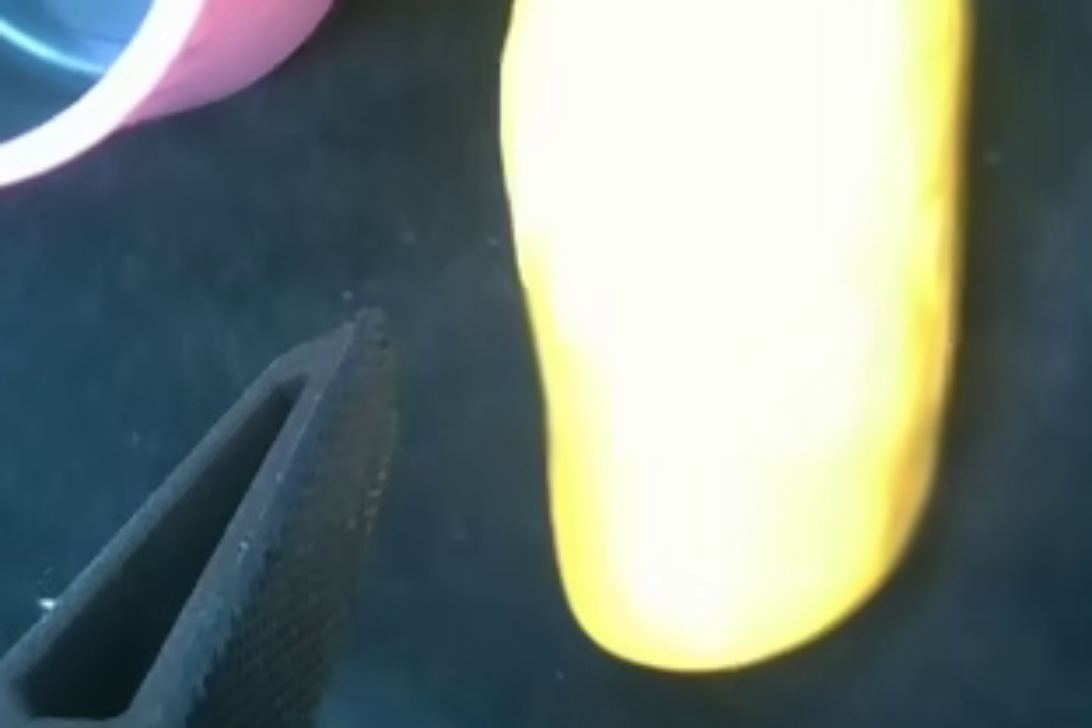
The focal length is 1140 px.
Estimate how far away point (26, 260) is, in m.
0.182
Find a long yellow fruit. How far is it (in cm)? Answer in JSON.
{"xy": [736, 40], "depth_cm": 12.0}
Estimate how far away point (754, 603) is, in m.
0.150
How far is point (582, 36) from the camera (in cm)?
12.6
